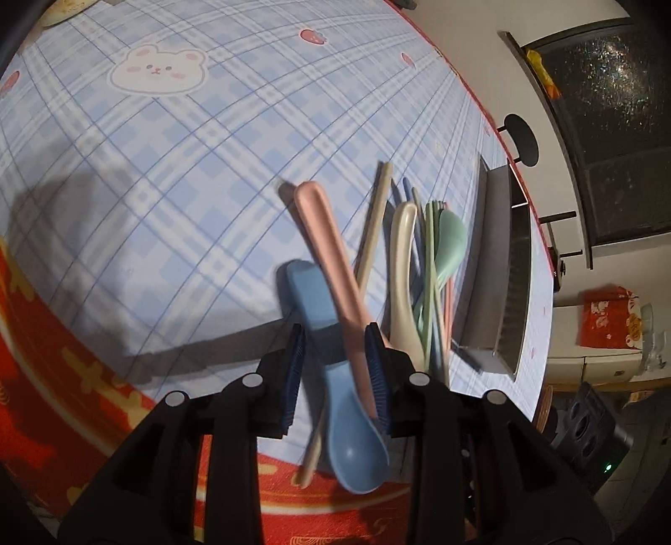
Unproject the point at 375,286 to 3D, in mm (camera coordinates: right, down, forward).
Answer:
(25, 11, 161)

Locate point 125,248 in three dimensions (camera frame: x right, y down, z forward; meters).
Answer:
(-0.092, -0.009, 0.085)

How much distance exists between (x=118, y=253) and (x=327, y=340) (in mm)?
107

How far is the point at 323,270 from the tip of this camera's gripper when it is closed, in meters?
0.04

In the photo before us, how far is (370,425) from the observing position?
124 mm

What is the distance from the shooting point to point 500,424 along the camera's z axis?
0.05 metres

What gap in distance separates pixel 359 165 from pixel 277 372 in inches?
5.52

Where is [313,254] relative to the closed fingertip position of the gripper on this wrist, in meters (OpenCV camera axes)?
(-0.012, -0.043, 0.008)

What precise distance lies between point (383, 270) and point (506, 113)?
1.27 meters

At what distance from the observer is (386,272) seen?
0.552 feet

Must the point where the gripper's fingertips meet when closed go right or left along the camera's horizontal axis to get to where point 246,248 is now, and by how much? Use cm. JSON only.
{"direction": "left", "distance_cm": 4.2}

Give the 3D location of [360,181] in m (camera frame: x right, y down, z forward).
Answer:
(0.017, -0.059, 0.165)

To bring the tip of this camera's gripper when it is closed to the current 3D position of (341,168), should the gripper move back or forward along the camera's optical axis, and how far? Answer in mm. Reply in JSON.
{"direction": "forward", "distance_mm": 27}

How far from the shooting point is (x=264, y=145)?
12.8cm

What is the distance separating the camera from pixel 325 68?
0.16 metres

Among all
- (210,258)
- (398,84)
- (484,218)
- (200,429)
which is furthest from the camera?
(484,218)

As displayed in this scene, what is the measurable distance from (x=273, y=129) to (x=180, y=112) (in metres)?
0.06

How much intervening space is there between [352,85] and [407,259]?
0.494 ft

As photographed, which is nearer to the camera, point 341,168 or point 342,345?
point 342,345

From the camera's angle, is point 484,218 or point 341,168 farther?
point 484,218

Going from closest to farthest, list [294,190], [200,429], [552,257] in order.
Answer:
1. [200,429]
2. [294,190]
3. [552,257]

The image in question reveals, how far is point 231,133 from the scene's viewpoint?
4.62 inches

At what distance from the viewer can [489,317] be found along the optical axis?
0.657ft

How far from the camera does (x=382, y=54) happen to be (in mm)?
215

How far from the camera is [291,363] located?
0.09 metres

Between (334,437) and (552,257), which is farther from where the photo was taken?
(552,257)

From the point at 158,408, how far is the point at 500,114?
1409mm
